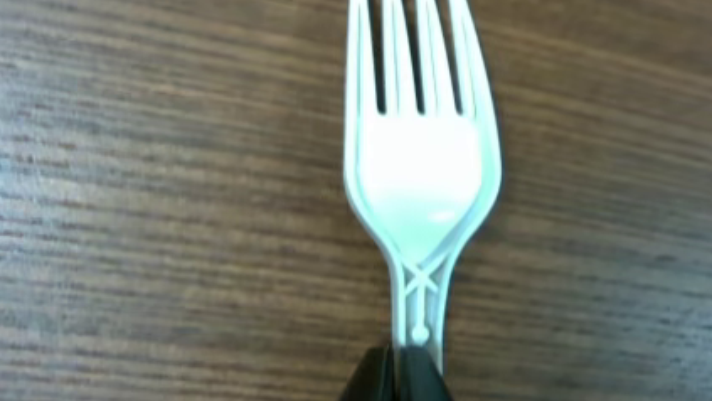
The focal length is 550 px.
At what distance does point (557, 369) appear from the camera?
0.348 ft

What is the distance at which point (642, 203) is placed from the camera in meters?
0.11

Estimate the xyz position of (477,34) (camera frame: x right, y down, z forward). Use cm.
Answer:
(2.5, -3.4, 10.8)

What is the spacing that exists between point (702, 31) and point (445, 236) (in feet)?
0.25

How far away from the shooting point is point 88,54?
10.1 centimetres

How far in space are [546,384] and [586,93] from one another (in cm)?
6.0

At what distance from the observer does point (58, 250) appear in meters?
0.10

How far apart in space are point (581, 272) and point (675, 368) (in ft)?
0.09

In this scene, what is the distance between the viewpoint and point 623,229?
0.359ft

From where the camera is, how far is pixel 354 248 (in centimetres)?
10.4

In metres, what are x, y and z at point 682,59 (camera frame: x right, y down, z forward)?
(0.072, -0.031, 0.113)

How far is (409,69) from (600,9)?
46mm

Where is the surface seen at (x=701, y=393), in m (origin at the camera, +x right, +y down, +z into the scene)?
(0.072, 0.040, 0.109)

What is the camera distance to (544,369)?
4.17 inches

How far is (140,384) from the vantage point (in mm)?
99

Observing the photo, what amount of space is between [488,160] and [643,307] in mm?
45

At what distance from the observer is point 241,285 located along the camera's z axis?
0.10m

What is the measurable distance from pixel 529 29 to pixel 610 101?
0.076 feet
